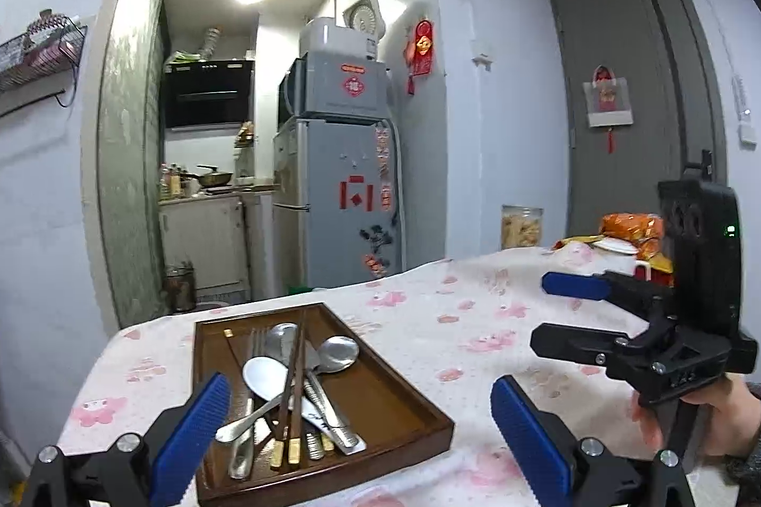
Is the steel spoon at (338, 354) less broad than 9.6 cm?
yes

Toward the dark wooden tray at (398, 410): does the orange packet go closer to the camera or farther from the camera?
closer

Suppose the patterned steel handle doesn't move. Would the fridge at (345, 198) have to travel farther from the camera or closer to the camera to reach it?
closer

Given that the dark wooden tray at (398, 410) won't move, must the orange packet go left or right to reach it?
left

Moving the white spoon at (266, 375) toward the orange packet: up or down, as seen in the picture?
up

Take the dark wooden tray at (398, 410) as the reference point: in the frame, is the fridge at (345, 198) up or down from it?
up

